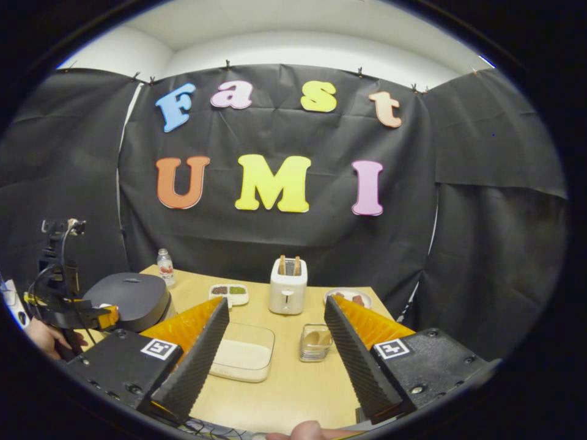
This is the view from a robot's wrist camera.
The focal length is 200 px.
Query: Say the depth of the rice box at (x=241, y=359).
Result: 0.377 metres
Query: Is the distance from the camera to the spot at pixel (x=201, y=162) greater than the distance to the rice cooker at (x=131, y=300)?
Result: yes
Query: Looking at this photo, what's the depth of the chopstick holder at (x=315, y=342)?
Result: 0.399 metres
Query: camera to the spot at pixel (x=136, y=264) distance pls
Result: 0.900 metres
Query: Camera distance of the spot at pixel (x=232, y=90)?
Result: 0.841 metres
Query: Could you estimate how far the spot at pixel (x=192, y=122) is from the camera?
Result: 0.847 metres
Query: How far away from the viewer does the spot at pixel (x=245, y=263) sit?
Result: 0.949 metres
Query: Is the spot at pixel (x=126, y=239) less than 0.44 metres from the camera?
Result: no
